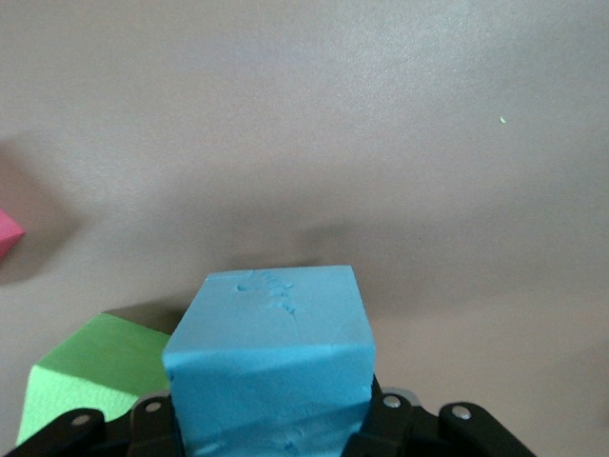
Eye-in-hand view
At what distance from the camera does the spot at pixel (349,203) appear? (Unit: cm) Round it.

About 21 centimetres.

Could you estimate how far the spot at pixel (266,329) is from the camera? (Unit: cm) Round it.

About 11 centimetres.

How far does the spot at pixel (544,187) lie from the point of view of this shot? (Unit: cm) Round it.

About 20 centimetres.

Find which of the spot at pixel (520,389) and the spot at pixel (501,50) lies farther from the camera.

The spot at pixel (520,389).

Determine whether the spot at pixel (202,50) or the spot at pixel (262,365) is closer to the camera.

The spot at pixel (262,365).

